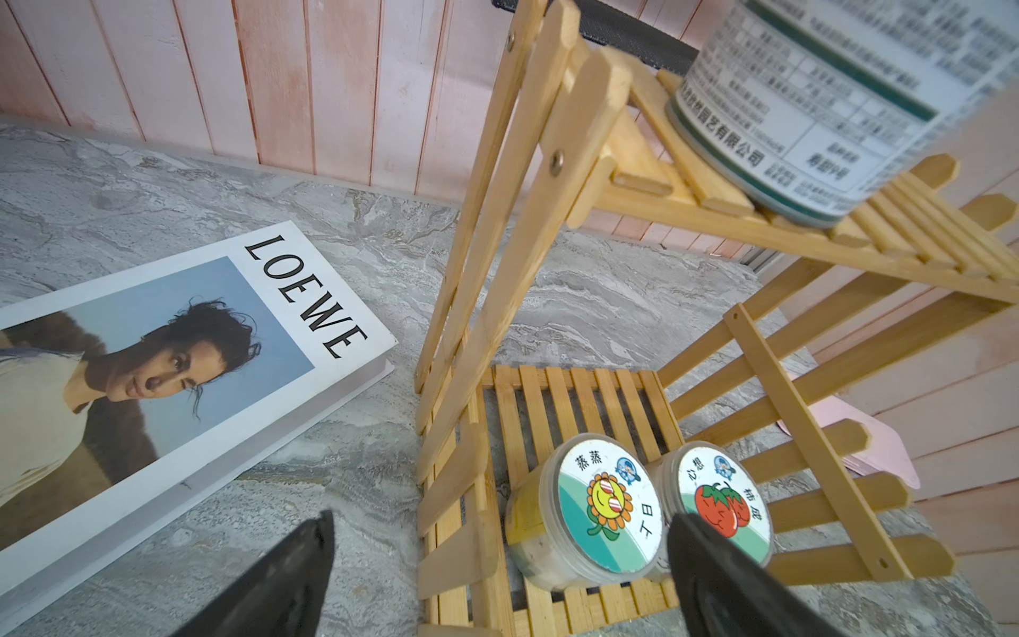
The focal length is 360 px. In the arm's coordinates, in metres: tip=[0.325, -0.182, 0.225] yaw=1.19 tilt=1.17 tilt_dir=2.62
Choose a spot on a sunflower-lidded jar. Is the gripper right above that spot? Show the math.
Sunflower-lidded jar: at (585, 525)
Going straight down, the gripper lands at: (405, 593)
Offset right in the picture ≈ 0.088 m
Offset up in the picture ≈ 0.025 m
Picture right, in the arm's axes = (cos(yaw), sin(yaw)) = (cos(1.19), sin(1.19)) = (0.372, 0.928)
Picture up, in the arm's axes = (-sin(yaw), cos(yaw)) = (-0.928, 0.372)
Move = offset right × picture right + offset up × picture up = 0.088 × (0.372, 0.928) + 0.025 × (-0.928, 0.372) = (0.010, 0.091) m
New position = tip + move = (0.325, -0.182) + (0.010, 0.091) = (0.335, -0.091) m
Length of the move = √(0.010² + 0.091²) = 0.092 m
Lined up (within 0.02 m)? 0.092 ≥ 0.02, so no
